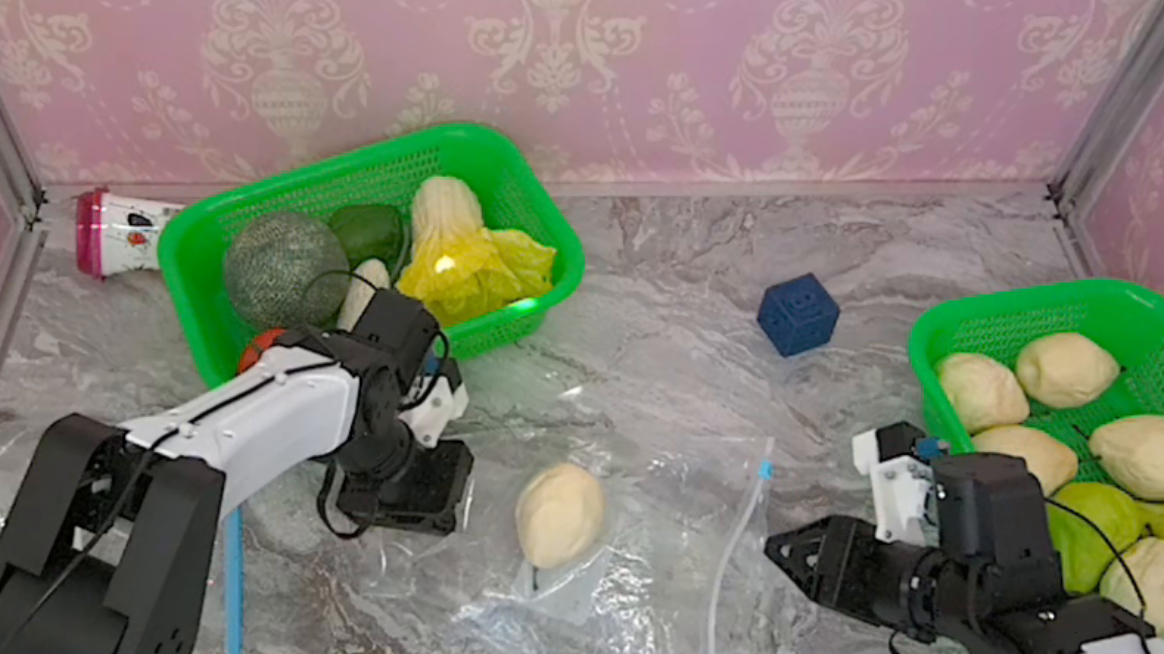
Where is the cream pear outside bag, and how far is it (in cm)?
(986, 396), 98.5 cm
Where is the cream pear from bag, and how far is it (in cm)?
(1145, 455), 94.3 cm
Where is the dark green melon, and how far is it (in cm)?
(286, 270), 101.5 cm
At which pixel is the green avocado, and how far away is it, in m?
(367, 230), 1.114 m
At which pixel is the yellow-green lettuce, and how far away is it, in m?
(464, 279), 1.022 m
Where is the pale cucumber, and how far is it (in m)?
(361, 295), 1.075 m
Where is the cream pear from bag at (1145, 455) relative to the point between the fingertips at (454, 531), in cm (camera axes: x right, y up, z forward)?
59.5, 6.4, 0.5
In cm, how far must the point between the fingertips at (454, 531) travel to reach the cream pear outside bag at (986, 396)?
49.2
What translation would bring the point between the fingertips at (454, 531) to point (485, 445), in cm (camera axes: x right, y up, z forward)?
2.6, 6.2, 8.4
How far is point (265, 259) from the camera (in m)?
1.017
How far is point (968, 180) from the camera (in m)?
1.266
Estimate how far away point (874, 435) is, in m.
0.830
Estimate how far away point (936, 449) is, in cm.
80.3
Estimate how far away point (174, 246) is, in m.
1.050
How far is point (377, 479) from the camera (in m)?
0.820
